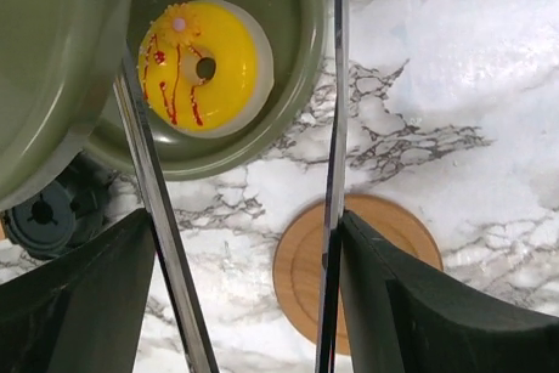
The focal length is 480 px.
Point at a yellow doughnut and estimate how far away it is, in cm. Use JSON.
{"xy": [204, 55], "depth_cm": 22.7}
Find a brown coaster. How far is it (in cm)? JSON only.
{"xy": [299, 253], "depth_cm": 25.8}
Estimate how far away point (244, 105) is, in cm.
23.1
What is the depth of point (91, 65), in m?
0.12
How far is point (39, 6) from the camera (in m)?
0.12
